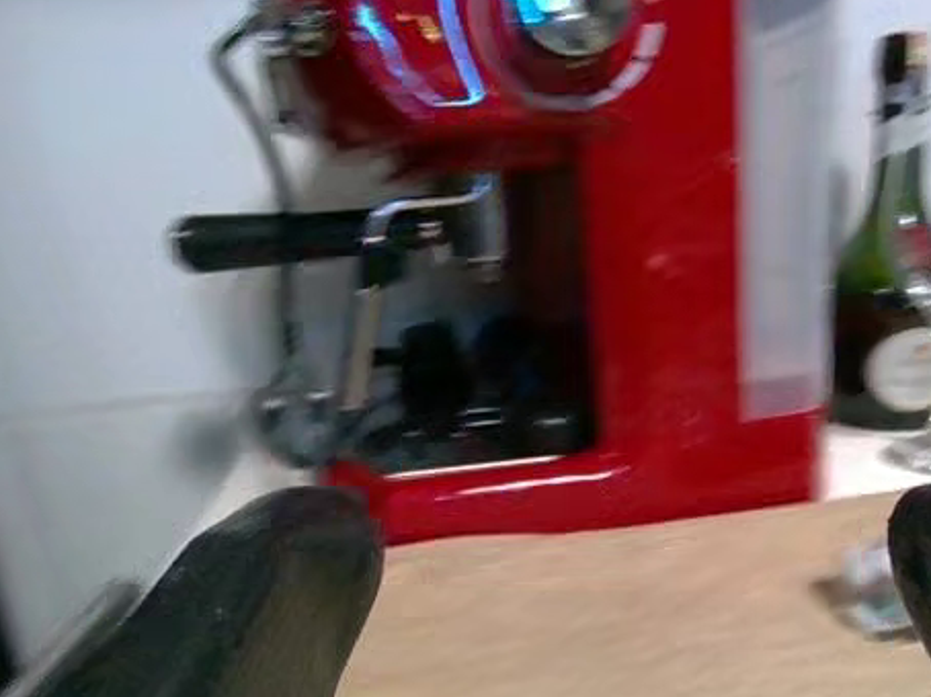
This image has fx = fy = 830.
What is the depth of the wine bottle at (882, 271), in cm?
50.7
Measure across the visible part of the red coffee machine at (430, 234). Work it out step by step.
Physical size ≈ 31.1 cm
Edge pixels: (175, 234), (825, 234)
Size in the image = 825 − 175 = 650 px
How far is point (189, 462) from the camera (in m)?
0.562
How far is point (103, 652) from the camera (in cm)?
6.3
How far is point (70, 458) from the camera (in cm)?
54.6
